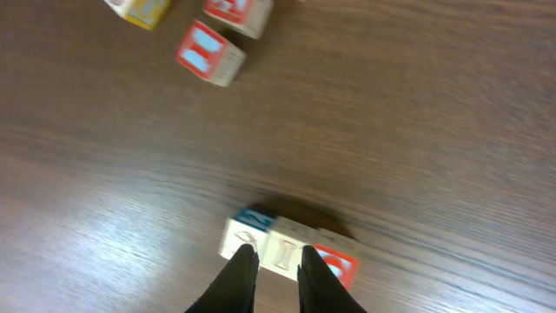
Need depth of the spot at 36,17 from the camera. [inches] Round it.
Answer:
10 inches
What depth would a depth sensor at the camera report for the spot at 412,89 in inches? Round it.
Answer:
7 inches
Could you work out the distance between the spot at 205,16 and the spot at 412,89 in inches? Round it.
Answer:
6 inches
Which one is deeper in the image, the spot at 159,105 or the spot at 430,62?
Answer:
The spot at 159,105
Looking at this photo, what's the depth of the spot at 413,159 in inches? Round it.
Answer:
8 inches
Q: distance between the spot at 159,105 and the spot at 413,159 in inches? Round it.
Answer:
8 inches
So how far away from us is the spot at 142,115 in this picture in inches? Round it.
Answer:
10 inches
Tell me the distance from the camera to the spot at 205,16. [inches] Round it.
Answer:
9 inches
